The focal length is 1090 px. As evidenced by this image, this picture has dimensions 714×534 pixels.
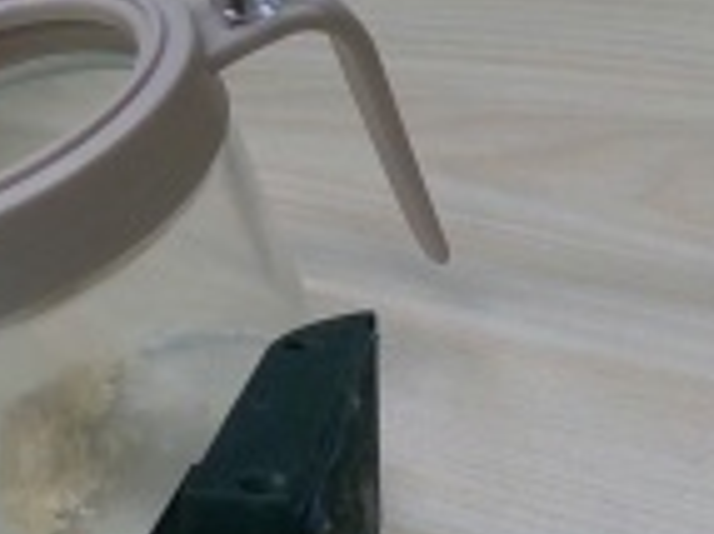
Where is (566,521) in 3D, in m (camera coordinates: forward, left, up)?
(0.199, -0.040, -0.048)

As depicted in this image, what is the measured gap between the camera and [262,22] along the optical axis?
7.27 inches

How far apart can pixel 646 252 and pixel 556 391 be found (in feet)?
0.152

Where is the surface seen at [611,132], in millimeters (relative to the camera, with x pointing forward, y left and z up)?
(286, -68, 36)

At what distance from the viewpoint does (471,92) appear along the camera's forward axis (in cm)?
31.8

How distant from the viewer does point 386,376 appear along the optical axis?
241 mm

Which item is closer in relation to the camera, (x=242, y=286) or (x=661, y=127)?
(x=242, y=286)

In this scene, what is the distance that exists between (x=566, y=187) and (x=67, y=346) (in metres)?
0.146

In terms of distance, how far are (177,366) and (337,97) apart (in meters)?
0.168

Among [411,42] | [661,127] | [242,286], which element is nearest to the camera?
[242,286]

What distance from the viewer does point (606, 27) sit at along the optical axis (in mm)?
326

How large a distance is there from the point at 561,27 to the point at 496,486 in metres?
0.173

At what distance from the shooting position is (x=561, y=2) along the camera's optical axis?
343 millimetres

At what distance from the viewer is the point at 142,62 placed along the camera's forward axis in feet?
0.566

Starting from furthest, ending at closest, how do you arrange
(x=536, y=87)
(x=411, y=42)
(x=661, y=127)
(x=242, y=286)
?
1. (x=411, y=42)
2. (x=536, y=87)
3. (x=661, y=127)
4. (x=242, y=286)

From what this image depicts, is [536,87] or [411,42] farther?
[411,42]

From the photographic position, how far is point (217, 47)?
0.601ft

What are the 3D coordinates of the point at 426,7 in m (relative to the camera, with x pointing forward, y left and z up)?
(0.363, -0.024, 0.085)

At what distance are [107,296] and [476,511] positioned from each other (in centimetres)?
8.4

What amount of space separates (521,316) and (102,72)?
10.3 centimetres

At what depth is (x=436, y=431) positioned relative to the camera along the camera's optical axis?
22.5cm

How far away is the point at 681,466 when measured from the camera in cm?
20.1

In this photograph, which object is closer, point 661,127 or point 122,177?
point 122,177
